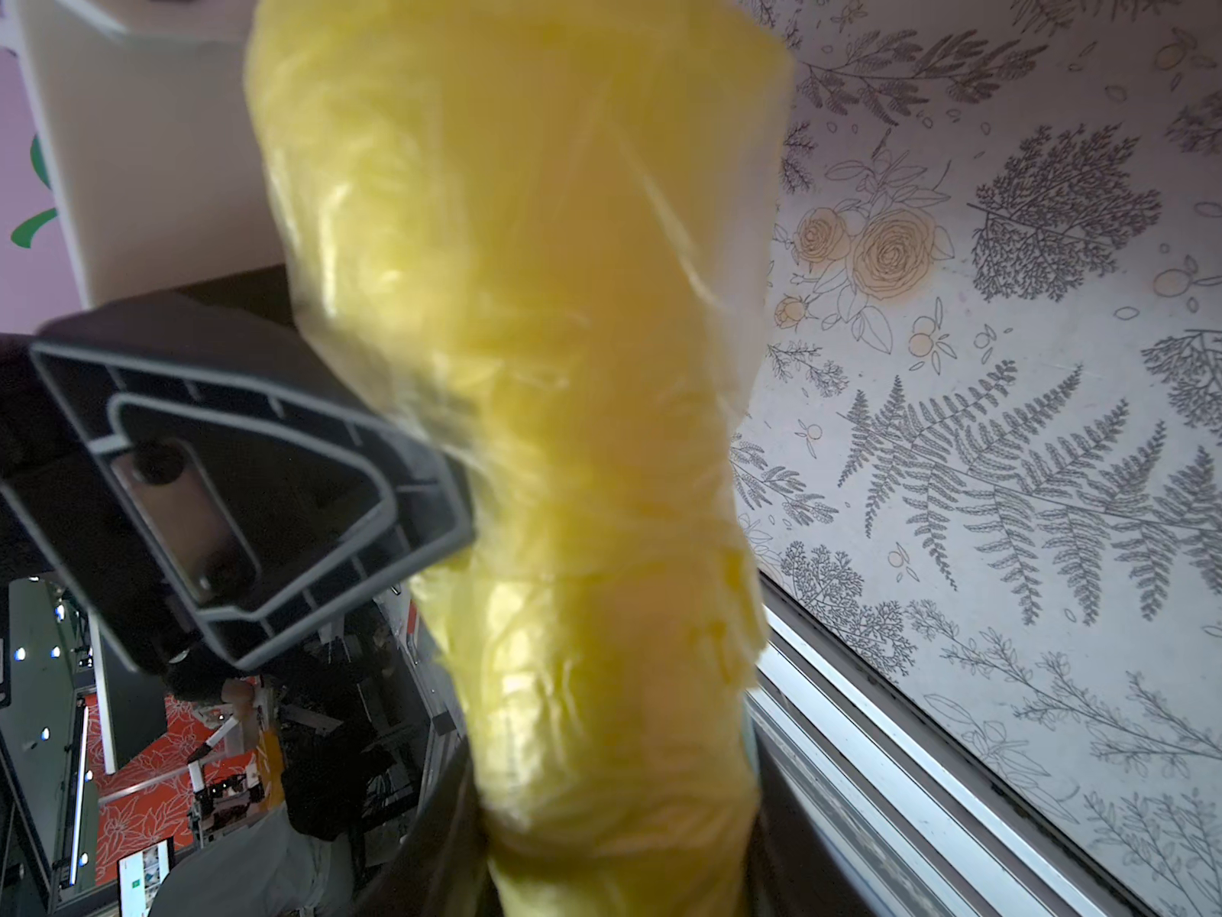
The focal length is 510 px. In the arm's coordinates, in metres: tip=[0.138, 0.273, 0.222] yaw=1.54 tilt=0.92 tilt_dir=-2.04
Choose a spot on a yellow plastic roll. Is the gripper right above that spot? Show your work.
Yellow plastic roll: at (522, 160)
Spot straight below the gripper: (978, 533)
Offset right in the picture ~ 0.018 m (measured parallel to the ground, though from here the point appears left of the landing spot)
Offset up in the picture ~ 0.083 m
Picture right, in the arm's axes = (cos(yaw), sin(yaw)) = (cos(1.54), sin(1.54)) = (0.031, 1.000)
Picture up, in the arm's axes = (-sin(yaw), cos(yaw)) = (-1.000, 0.031)
Move = offset right * picture right + offset up * picture up = 0.018 * (0.031, 1.000) + 0.083 * (-1.000, 0.031) = (-0.082, 0.021) m
Target = tip + move = (0.138, 0.273) + (-0.082, 0.021) = (0.056, 0.294) m
Length of the move = sqrt((-0.082)**2 + 0.021**2) = 0.085 m
Lined up (within 0.02 m)? 0.085 >= 0.02, so no
